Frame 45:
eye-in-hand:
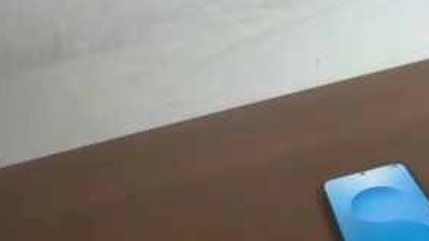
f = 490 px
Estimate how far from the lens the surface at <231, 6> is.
~0.584 m
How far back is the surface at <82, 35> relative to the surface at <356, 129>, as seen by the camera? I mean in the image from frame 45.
~0.094 m
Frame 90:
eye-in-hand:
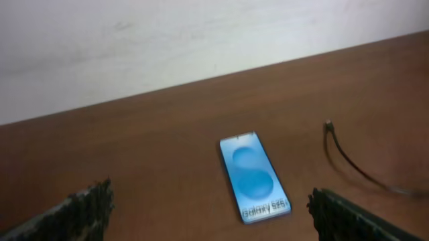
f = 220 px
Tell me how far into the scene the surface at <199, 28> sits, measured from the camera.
~0.493 m
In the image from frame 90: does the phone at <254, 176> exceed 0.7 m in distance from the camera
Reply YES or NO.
NO
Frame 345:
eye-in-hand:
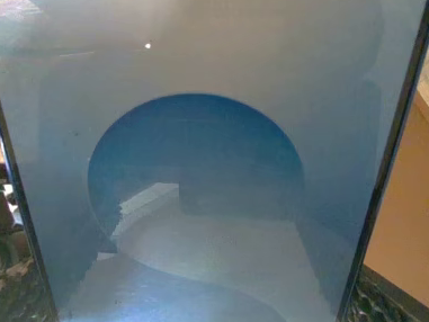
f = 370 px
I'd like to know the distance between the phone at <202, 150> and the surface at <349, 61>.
~0.031 m
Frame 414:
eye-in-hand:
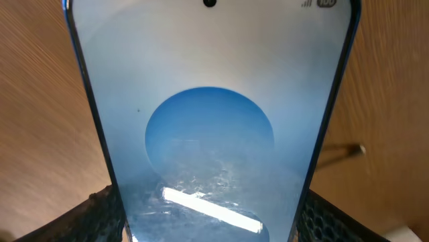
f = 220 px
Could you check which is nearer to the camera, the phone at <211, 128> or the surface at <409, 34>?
The phone at <211, 128>
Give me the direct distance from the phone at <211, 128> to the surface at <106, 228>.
~0.057 m
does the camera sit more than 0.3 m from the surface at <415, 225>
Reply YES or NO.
YES
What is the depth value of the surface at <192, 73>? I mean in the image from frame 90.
~0.564 m
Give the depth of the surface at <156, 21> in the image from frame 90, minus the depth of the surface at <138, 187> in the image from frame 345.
0.385 m
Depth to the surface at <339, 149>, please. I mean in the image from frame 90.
~0.378 m
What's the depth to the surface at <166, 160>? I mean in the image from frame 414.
~0.078 m
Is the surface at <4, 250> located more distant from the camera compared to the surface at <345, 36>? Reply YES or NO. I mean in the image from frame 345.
YES
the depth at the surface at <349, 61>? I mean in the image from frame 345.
~0.065 m
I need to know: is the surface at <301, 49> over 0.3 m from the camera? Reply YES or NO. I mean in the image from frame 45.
YES
